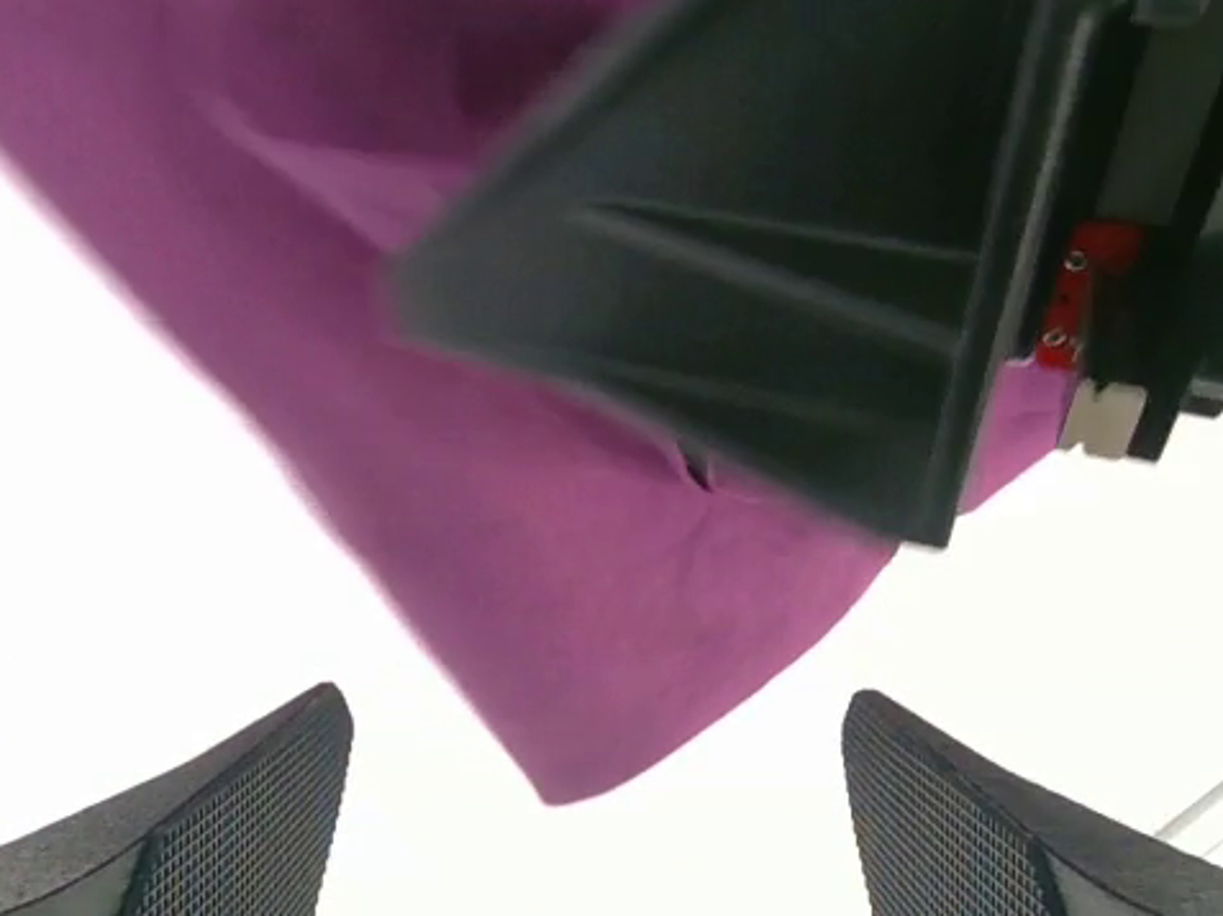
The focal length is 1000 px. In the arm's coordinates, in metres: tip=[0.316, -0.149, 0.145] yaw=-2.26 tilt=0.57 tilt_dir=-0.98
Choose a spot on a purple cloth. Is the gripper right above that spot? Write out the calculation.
Purple cloth: pixel (244, 124)
Going straight down, the gripper lands at: (521, 523)
Offset right in the image ≈ -0.057 m
Offset up in the image ≈ 0.090 m
Image right, in the arm's axes = (cos(yaw), sin(yaw)) = (cos(-2.26), sin(-2.26)) = (-0.636, -0.772)
Image up, in the arm's axes = (-sin(yaw), cos(yaw)) = (0.772, -0.636)
Move = offset right * image right + offset up * image up = -0.057 * (-0.636, -0.772) + 0.090 * (0.772, -0.636) = (0.106, -0.013) m
Target = tip + move = (0.316, -0.149) + (0.106, -0.013) = (0.422, -0.162) m
Distance to move = sqrt(0.106^2 + (-0.013)^2) = 0.107 m
Lined up (within 0.02 m)? 0.107 >= 0.02, so no
